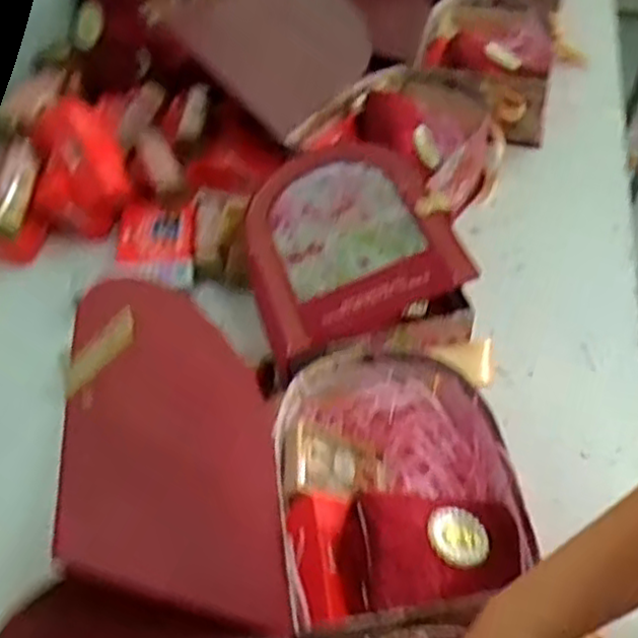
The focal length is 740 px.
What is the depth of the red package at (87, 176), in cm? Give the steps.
Edge pixels: (81, 100), (82, 238)
Real size ≈ 14.1 cm
Size in the image = √((82 - 81)² + (238 - 100)²) = 138 px
Depth = focal length · real size / size in the image = 740 · 14.1 / 138 = 75.6 cm
